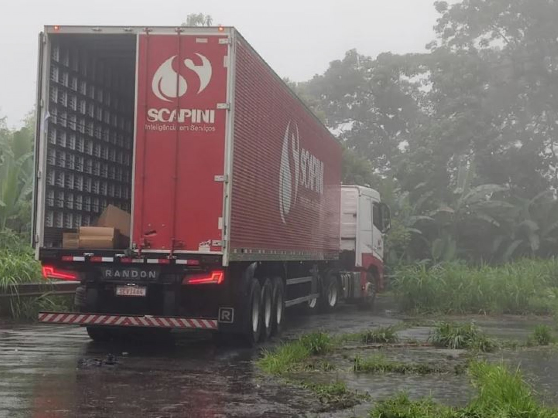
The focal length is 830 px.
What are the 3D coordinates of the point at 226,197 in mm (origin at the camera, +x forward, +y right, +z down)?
(10731, -679, -149)

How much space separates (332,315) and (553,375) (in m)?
9.86

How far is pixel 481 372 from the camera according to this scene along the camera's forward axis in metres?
8.62

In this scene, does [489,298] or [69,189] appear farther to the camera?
[489,298]

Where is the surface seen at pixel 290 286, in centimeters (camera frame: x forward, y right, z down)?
(1516, 21, 142)

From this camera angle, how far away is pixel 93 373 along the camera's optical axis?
9160 millimetres

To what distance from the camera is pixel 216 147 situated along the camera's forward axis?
10777 millimetres

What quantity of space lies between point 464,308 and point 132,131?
9429 millimetres

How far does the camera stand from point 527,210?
99.3 feet

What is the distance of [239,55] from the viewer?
11.1 meters

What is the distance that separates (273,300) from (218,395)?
5.37 m

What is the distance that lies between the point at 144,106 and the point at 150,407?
4835 mm

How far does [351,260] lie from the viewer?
20.7 meters

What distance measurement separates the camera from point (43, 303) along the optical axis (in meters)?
15.5

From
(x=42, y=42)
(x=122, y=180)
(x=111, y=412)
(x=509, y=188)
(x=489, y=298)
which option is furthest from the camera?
(x=509, y=188)

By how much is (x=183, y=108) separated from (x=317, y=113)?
22.1 meters

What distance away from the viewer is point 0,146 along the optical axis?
20.1 meters

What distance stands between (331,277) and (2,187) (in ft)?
25.2

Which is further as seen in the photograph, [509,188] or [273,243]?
[509,188]

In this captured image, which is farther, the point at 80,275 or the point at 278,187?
the point at 278,187

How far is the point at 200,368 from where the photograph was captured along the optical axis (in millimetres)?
9799

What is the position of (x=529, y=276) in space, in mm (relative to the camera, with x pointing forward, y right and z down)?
(21460, 6464, 1736)

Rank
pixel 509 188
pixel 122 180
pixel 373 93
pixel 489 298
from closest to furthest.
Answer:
pixel 122 180
pixel 489 298
pixel 509 188
pixel 373 93
